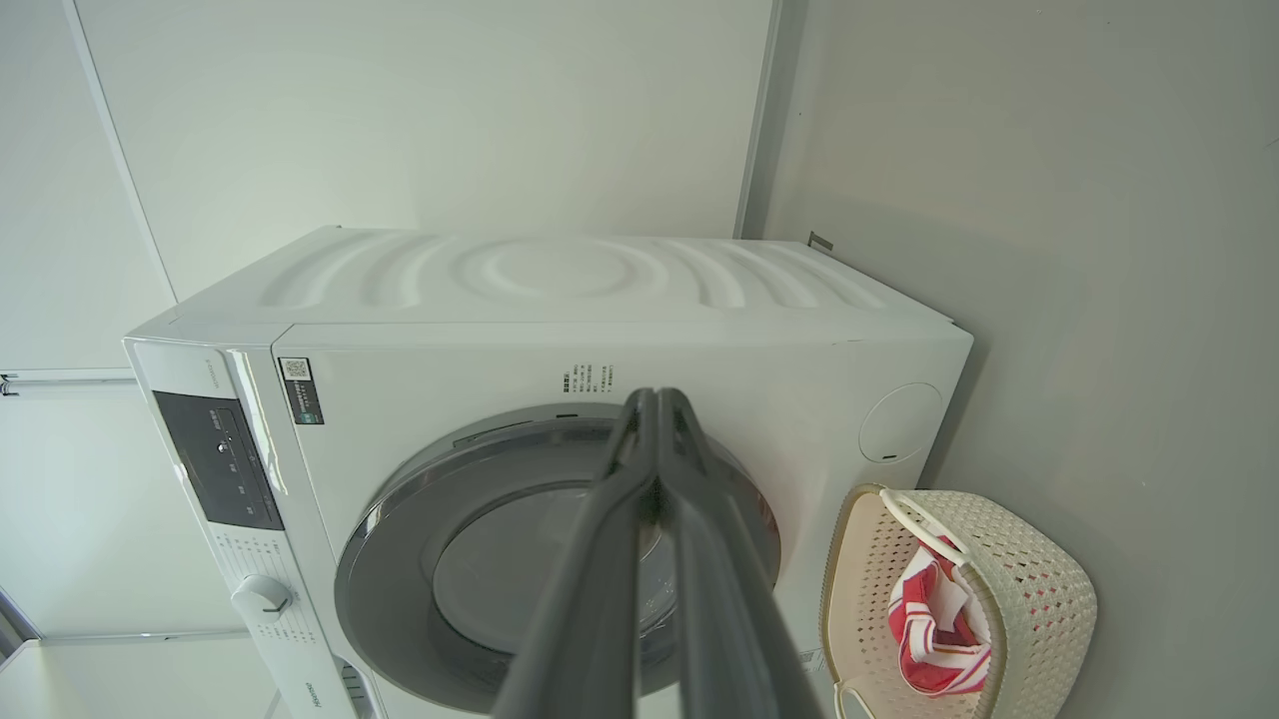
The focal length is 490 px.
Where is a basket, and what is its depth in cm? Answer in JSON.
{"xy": [1036, 597], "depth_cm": 38.1}
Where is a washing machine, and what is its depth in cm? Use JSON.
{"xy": [388, 382], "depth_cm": 40.2}
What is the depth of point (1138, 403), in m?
0.374
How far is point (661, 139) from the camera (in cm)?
87.0
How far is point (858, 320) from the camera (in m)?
0.493
